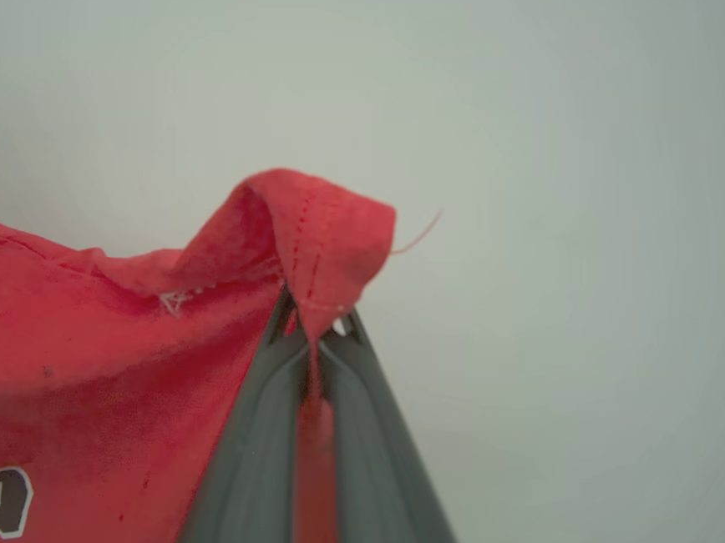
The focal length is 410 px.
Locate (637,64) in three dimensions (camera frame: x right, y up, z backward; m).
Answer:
(0.210, 0.159, -0.326)

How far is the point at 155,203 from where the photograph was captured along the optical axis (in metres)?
0.34

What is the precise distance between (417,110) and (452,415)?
10.25 inches

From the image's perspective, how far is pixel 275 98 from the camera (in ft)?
1.10

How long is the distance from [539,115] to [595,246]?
0.374 ft

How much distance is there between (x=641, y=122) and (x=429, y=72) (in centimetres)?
16.7

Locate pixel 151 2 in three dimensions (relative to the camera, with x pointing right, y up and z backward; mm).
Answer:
(-179, 231, -315)

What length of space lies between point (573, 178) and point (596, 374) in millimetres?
161

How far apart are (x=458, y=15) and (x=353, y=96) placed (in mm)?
103

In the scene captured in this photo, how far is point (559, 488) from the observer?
367mm

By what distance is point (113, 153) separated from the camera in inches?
13.39

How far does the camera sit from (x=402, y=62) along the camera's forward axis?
335 mm

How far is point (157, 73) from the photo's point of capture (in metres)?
0.33

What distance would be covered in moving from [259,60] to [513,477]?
1.384ft

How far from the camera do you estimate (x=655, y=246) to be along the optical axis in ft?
1.13

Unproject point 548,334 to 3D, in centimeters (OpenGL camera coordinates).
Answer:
(15.1, -5.1, -35.5)

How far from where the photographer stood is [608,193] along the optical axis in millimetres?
342

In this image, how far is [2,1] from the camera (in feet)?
0.95
